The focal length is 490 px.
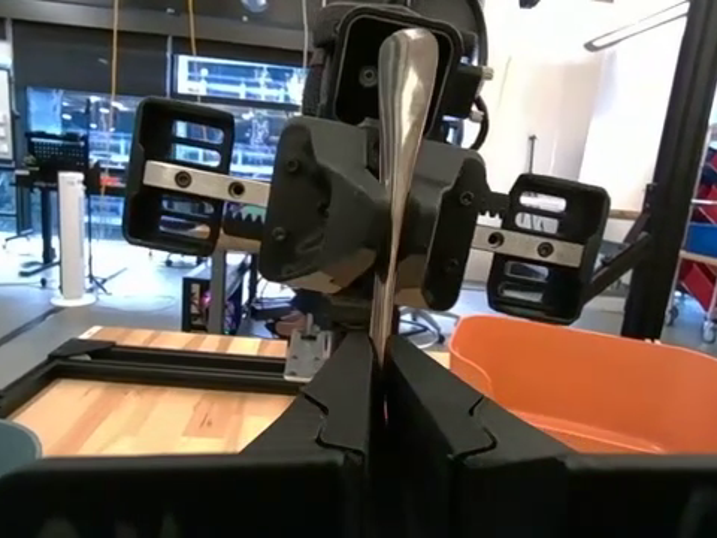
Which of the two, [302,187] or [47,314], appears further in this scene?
[47,314]

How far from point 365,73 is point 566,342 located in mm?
477

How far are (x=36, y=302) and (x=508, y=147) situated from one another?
12.670 feet

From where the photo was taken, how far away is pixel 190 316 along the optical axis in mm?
2411

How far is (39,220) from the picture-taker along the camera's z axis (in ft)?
13.539

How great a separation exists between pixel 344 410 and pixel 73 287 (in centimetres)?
355.7

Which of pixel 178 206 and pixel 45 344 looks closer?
pixel 178 206

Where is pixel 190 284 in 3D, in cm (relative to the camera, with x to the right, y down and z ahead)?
(-85.5, 7.9, 241.2)

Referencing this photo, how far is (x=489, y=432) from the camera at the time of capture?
0.064 m

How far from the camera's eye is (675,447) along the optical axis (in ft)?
1.762

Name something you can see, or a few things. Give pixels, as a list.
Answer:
- dark utensil (399, 166)

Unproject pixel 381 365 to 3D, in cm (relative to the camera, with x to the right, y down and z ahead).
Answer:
(0.4, 1.8, 9.3)

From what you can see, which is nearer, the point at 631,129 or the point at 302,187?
the point at 302,187

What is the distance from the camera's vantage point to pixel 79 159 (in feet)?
10.675

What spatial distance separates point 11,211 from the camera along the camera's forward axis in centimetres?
410.5

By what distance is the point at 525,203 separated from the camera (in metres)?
0.205

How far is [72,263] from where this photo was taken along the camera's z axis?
3.060 meters

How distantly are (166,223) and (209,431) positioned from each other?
36.5 centimetres
